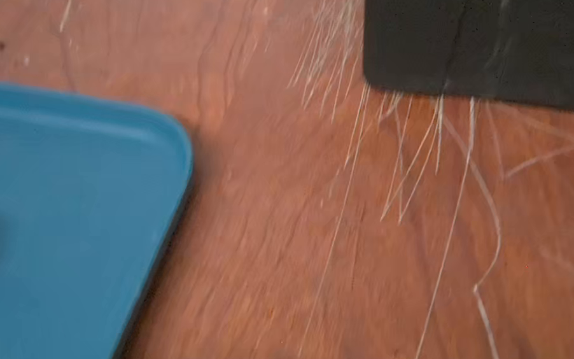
The camera is separated from the surface at (562, 16) by 0.158 metres.
The distance separating the surface at (196, 276) and the surface at (79, 295) is roughly 0.040 metres.
A string stretched from the surface at (562, 16) to the surface at (484, 174) would measure 0.067 metres.
The vector from the surface at (121, 23) to the surface at (221, 161) has a length of 0.118 metres.
The distance from the camera to the surface at (121, 23) is 0.267 metres.
